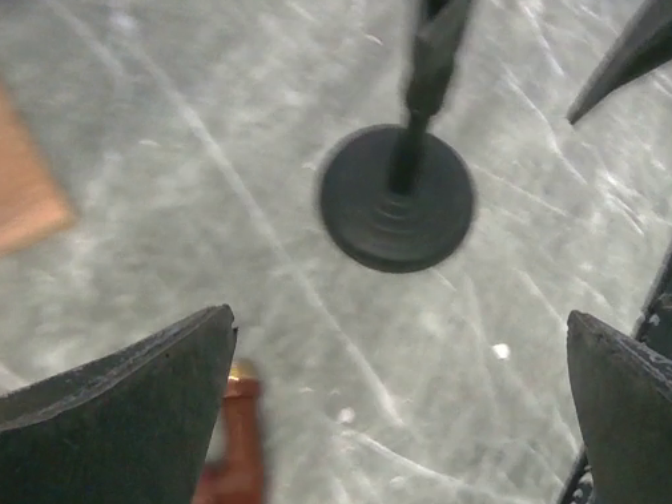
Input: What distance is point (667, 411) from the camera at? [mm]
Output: 82 millimetres
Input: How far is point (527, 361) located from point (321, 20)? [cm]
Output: 30.6 centimetres
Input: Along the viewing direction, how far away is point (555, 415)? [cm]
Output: 34.4 centimetres
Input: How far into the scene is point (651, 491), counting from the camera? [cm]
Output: 8.8 centimetres
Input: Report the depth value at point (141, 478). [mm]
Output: 107 millimetres
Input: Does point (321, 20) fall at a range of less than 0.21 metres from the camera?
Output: nope
